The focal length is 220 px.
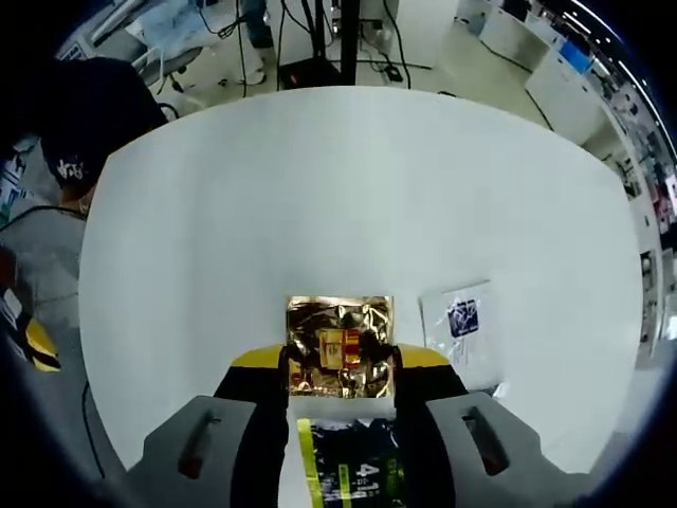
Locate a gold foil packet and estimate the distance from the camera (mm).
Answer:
(339,345), 120 mm

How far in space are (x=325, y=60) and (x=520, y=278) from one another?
161.6 cm

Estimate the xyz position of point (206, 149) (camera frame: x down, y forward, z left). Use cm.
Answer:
(-9.1, 16.3, 12.2)

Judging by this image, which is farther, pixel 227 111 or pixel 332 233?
pixel 227 111

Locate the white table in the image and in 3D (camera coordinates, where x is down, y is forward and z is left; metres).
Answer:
[348,200], at (-0.034, 0.154, -0.006)

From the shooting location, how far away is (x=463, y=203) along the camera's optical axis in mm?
157

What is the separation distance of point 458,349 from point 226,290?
0.557 ft

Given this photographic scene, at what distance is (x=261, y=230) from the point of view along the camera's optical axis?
0.148 meters

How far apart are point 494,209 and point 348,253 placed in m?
0.133

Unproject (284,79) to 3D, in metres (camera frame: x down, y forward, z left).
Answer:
(-1.079, 1.087, 0.358)

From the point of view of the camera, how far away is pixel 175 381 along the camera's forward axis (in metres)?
0.120

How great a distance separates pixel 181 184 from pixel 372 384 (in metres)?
0.216

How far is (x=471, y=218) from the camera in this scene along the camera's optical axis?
0.507ft

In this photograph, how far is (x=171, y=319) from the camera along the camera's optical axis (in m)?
0.132

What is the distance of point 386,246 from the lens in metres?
0.148

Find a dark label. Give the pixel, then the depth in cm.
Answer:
(460, 322), 13.6 cm

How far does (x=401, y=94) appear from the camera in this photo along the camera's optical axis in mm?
178

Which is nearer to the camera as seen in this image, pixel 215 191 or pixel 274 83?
pixel 215 191

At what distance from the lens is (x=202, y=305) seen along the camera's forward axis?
0.136 m

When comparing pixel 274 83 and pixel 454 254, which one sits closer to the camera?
pixel 454 254
